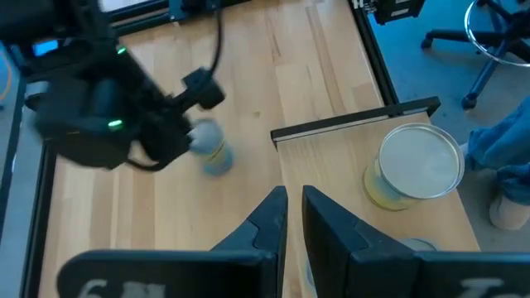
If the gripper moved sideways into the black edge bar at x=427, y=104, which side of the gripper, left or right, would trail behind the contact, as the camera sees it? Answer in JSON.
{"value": "left"}

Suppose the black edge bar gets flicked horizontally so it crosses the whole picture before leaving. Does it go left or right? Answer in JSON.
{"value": "left"}

